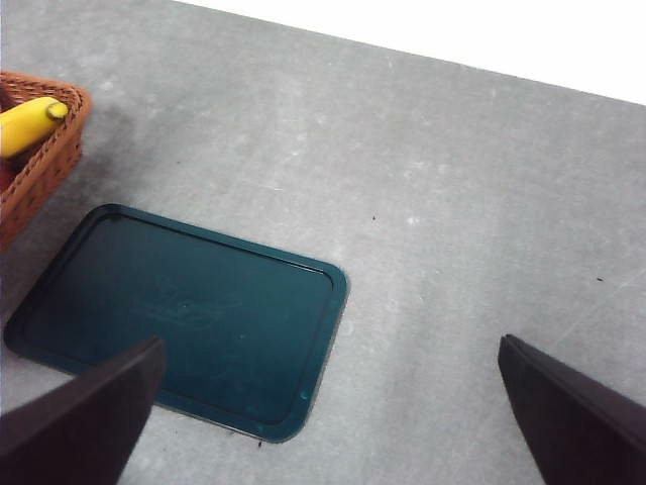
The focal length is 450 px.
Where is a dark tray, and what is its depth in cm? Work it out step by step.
Pixel: (181, 317)
Endpoints: (48, 267), (326, 362)
Size in the image = √((326 − 48)² + (362 − 267)²) = 294 px
Physical size ≈ 27.0 cm
Depth = focal length × physical size / size in the image = 450 × 27.0 / 294 = 41.3 cm
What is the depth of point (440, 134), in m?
0.550
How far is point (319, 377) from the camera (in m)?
0.380
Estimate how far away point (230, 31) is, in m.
0.645
